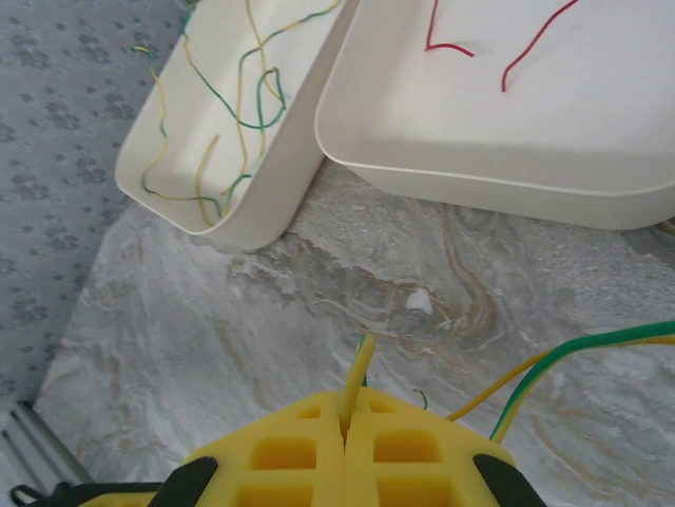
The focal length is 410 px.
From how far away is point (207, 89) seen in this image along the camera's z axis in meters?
0.536

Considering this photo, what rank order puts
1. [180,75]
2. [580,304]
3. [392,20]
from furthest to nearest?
[180,75] → [392,20] → [580,304]

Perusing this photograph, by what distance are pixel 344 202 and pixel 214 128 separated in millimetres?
254

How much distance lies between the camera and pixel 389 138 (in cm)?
36.8

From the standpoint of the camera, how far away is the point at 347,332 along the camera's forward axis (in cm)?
33.8

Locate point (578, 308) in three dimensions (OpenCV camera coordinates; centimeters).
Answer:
(14.8, 3.4, 25.2)

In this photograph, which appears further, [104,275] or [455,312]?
[104,275]

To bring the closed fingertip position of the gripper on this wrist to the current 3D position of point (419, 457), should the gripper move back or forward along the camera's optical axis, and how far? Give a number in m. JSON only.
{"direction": "back", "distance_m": 0.021}

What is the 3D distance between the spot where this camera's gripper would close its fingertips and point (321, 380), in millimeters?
255

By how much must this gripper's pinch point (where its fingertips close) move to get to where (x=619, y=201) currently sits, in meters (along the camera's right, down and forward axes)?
(0.134, -0.061, 0.104)

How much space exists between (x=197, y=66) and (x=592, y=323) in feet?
1.685

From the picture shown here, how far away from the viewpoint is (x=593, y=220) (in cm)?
23.6

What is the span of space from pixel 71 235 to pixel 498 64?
64.8cm

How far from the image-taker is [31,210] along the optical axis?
599mm

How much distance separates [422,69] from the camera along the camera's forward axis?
1.220ft

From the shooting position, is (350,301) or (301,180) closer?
(350,301)

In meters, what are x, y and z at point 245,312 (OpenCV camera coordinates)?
(-0.093, 0.058, 0.409)

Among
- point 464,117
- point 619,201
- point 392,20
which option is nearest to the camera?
point 619,201

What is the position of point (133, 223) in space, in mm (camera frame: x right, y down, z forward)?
(-294, -44, 586)

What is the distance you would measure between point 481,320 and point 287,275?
0.186 m

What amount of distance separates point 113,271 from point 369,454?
0.603m

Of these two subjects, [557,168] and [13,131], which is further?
[13,131]

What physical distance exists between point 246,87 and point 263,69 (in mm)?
31

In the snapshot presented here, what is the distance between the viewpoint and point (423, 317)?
0.306 m

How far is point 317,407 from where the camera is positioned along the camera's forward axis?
82 mm

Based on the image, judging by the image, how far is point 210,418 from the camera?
0.392 meters

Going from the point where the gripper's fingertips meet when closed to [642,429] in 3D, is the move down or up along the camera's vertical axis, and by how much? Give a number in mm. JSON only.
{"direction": "down", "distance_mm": 59}
